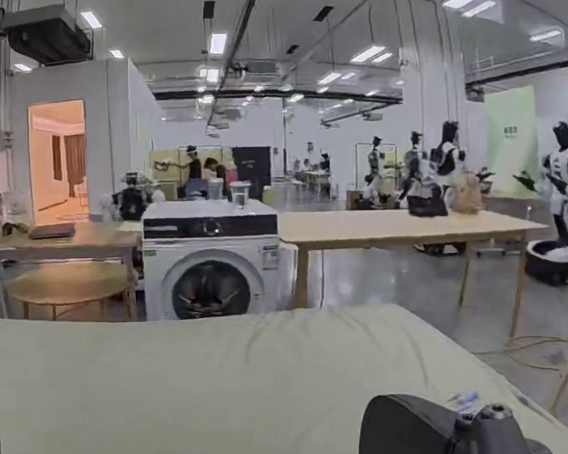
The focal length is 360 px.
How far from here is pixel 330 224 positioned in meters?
1.896

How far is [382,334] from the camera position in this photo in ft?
3.362

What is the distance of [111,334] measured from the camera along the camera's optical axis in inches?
36.43

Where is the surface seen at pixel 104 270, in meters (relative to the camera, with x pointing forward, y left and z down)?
(1.958, 1.076, 0.270)

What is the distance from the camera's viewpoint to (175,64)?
7954mm

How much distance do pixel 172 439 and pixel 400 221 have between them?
173.8 centimetres

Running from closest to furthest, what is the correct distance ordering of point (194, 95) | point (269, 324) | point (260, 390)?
point (260, 390)
point (269, 324)
point (194, 95)

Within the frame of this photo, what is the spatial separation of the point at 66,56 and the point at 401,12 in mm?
6258

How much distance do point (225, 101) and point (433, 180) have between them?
17.088 ft

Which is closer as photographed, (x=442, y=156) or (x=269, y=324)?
(x=269, y=324)

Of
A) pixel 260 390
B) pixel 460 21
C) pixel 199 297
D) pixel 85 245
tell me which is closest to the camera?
pixel 260 390

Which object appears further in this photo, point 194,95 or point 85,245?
point 194,95

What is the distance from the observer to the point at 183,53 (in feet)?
25.746

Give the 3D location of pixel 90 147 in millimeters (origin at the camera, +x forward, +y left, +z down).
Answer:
(5544, 3348, -1454)

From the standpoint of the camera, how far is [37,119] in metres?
5.366

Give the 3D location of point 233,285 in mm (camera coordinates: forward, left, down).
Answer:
(1603, 226, 266)

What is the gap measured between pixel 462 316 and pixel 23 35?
6325 mm

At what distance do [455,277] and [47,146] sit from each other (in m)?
6.809

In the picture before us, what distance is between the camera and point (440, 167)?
4.144m

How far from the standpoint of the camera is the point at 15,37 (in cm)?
375.4

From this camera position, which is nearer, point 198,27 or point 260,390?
point 260,390

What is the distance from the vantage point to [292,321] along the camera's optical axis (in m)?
1.097

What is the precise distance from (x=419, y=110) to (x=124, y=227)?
19.873 ft
